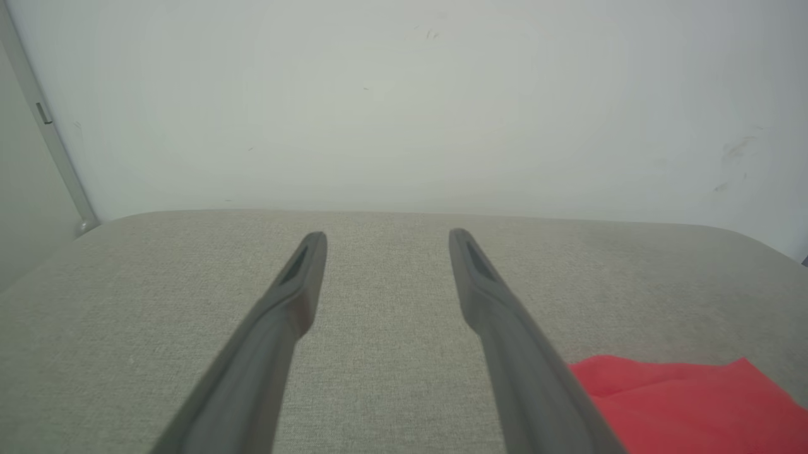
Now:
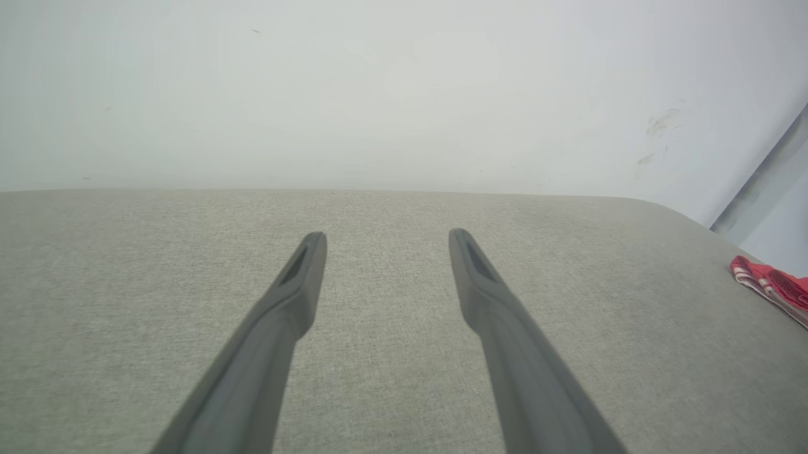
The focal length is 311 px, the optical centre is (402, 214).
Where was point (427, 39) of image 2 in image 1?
[503, 87]
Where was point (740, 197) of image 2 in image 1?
out of view
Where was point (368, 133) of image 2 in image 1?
[450, 166]
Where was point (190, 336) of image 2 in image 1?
[353, 312]
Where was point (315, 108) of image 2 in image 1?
[407, 146]
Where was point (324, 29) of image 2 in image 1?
[418, 84]
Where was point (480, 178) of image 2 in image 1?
[550, 205]
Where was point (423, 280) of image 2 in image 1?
[511, 287]
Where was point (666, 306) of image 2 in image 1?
[731, 322]
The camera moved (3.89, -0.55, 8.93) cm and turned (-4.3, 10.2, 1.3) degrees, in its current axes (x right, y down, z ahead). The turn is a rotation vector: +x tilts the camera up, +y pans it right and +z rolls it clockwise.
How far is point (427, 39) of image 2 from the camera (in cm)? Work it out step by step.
Match in image 1: (503, 87)
Lens distortion: small
With the camera's turn undone = (503, 87) rotated by (4.3, -10.2, -1.3) degrees = (444, 63)
Disparity in y = 63 - 39 = 24 px
Pixels from centre = 63 - 214 = -151 px
Depth = (focal length × move down - pixels from centre × move ahead) / disparity = (311 × (-0.55) - (-151) × 8.93) / 24 = (-171.05 - (-1348.43)) / 24 = 1177.38 / 24 = 49.1 cm
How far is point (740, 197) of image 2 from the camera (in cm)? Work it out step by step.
Match in image 1: out of view, so can't triangulate
Depth ≈ 91.9 cm
